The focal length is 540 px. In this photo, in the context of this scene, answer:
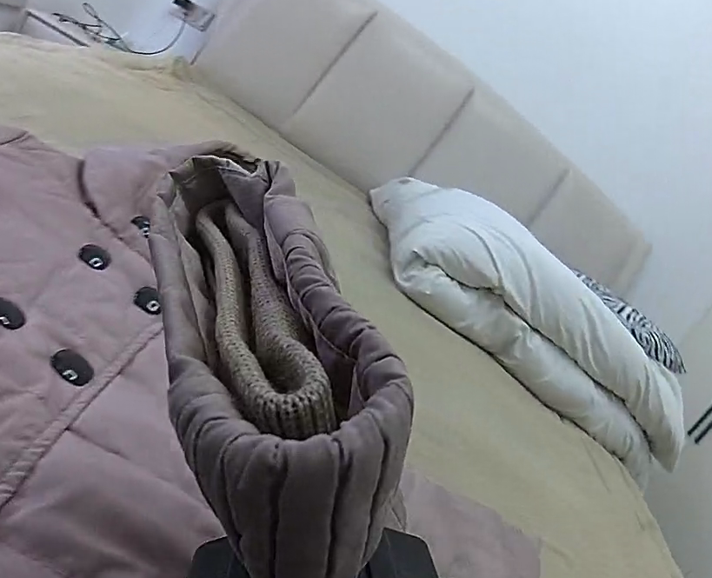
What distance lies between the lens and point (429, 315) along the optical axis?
41.53 inches

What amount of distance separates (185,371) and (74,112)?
0.726 metres

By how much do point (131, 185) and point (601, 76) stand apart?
6.234 ft

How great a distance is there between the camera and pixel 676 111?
181.5 cm

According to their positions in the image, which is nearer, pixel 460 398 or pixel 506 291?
pixel 460 398

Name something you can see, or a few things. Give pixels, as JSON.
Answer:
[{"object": "bed", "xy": [498, 423]}]

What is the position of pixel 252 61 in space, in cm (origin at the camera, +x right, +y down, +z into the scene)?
(-33.8, -79.5, 175.2)

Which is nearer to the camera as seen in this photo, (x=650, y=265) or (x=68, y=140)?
(x=68, y=140)

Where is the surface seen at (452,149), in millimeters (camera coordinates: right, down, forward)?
(328, -479, 1799)

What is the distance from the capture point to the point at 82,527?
176mm

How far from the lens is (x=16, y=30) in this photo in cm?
153.3

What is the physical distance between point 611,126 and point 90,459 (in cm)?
208.5

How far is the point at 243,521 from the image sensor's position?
6.3 centimetres

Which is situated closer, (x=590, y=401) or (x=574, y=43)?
(x=590, y=401)

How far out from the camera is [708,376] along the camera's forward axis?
1.755 meters

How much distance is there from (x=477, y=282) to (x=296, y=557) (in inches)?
39.91

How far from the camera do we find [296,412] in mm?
73

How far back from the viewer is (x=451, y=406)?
0.678 m
